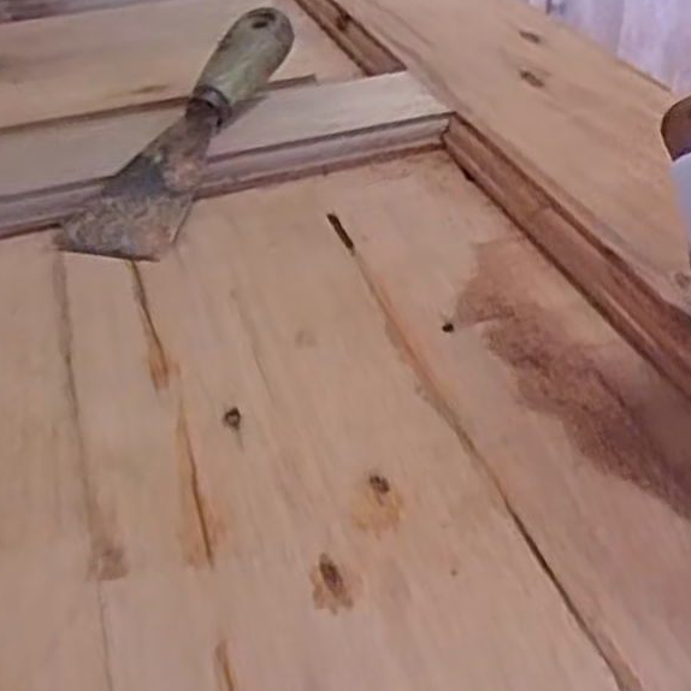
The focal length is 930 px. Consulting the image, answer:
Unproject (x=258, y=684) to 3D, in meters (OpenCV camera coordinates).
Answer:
(-0.019, 0.074, 0.206)

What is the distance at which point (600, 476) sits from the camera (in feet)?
0.808

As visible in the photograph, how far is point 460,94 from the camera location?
436 millimetres

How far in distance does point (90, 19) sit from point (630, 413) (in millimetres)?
488

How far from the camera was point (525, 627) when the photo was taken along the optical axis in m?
0.213

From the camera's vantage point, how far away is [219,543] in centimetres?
24.0

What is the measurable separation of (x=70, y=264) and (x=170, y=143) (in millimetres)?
78

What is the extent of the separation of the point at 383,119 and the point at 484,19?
0.482 ft

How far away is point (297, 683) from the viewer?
206mm

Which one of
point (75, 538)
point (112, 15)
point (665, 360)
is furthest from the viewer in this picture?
point (112, 15)

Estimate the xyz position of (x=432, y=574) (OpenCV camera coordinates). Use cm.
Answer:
(2.1, 5.6, 22.7)

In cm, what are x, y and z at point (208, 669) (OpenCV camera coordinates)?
(-3.1, 7.2, 21.0)

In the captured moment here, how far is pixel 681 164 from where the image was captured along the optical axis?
9.64 inches

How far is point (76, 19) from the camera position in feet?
2.014

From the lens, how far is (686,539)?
0.749 feet

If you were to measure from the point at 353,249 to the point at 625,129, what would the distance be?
13.8cm

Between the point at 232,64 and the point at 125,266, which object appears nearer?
the point at 125,266

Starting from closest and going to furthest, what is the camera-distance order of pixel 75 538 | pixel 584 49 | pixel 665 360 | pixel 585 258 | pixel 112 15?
pixel 75 538 → pixel 665 360 → pixel 585 258 → pixel 584 49 → pixel 112 15

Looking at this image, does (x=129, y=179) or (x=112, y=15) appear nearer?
(x=129, y=179)

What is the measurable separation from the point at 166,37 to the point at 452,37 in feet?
0.614

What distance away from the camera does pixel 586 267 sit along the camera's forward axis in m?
0.324

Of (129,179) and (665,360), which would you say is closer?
(665,360)
